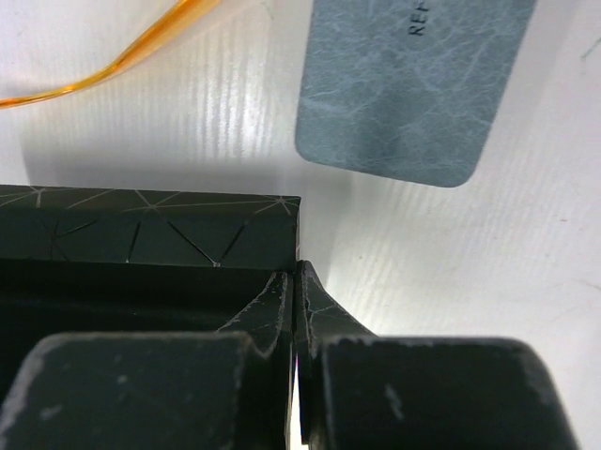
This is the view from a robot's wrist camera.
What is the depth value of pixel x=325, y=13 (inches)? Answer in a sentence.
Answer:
The range from the camera to pixel x=325, y=13 is 4.4in.
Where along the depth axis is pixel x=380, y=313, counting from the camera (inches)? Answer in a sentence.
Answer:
In this image, the depth of pixel x=380, y=313 is roughly 7.5in.
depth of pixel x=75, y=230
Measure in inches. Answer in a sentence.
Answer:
The camera is separated from pixel x=75, y=230 by 5.5in.
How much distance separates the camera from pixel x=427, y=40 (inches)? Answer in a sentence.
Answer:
The camera sees pixel x=427, y=40 at a depth of 4.4in.
